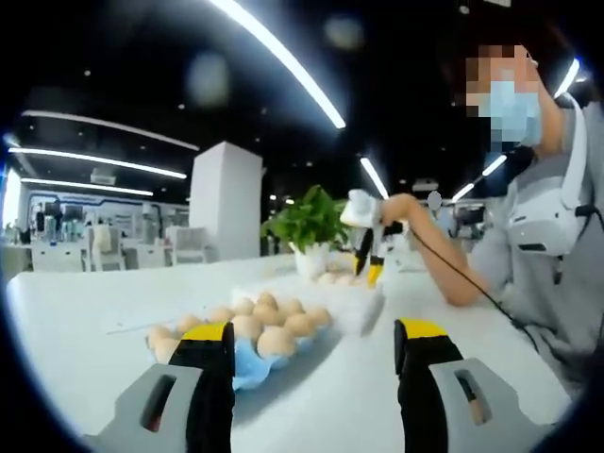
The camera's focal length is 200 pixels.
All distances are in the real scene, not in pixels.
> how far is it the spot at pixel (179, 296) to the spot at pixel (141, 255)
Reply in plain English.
roughly 2.1 m
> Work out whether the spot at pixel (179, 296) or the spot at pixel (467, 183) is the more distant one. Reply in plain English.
The spot at pixel (467, 183), by depth.
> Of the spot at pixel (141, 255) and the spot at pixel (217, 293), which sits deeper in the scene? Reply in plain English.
Looks like the spot at pixel (141, 255).
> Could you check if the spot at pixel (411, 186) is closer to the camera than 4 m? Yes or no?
No
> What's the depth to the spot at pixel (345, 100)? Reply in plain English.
I'd estimate 2.6 m.
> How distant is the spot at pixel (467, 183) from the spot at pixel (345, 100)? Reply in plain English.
That's roughly 4.4 m.
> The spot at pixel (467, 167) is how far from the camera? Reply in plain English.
Maybe 4.3 m.
